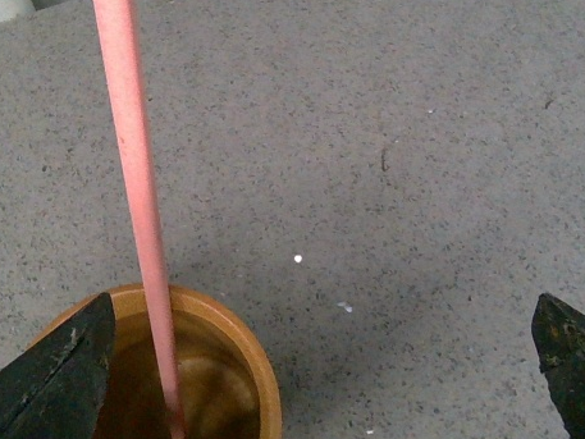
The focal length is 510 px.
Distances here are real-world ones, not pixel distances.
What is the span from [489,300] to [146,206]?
0.230 m

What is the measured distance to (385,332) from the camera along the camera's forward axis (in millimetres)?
286

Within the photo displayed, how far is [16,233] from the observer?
294 millimetres

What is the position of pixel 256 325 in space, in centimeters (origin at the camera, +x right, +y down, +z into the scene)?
(-2.0, 5.8, 28.3)

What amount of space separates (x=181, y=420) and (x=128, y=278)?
120 millimetres

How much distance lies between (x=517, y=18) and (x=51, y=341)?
40.2 cm

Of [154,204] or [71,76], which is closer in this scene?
[154,204]

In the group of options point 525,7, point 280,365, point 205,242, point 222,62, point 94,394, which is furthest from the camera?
point 525,7

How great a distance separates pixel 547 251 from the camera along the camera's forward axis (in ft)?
1.012

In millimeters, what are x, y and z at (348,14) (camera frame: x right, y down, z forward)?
(42, -153, 374)

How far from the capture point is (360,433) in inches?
10.44

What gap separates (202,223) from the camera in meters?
0.303

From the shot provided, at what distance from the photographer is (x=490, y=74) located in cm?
35.7

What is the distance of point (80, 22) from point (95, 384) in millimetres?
341

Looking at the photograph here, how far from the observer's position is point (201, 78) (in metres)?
0.344

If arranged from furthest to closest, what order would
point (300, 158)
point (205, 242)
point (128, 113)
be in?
point (300, 158) → point (205, 242) → point (128, 113)

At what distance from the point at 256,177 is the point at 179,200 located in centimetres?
4.9

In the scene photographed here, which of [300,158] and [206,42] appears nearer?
[300,158]

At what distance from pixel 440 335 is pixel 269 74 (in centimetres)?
20.1

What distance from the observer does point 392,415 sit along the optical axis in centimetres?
26.9

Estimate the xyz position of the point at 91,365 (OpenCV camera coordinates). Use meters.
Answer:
(-0.035, 0.025, 0.087)

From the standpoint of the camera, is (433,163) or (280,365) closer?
(280,365)

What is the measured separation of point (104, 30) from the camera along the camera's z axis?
0.099 meters
